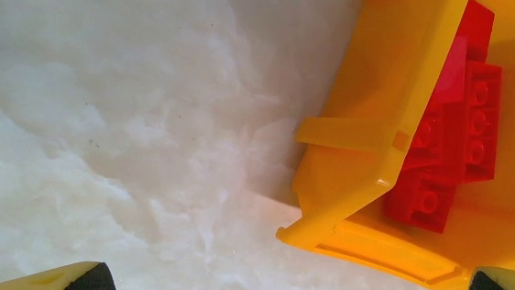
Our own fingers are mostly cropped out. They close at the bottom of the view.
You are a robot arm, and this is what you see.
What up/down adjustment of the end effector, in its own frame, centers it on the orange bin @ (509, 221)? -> Down by 47 millimeters.
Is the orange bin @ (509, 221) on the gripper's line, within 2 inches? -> No.
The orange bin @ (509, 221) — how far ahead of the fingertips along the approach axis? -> Approx. 89 millimeters.
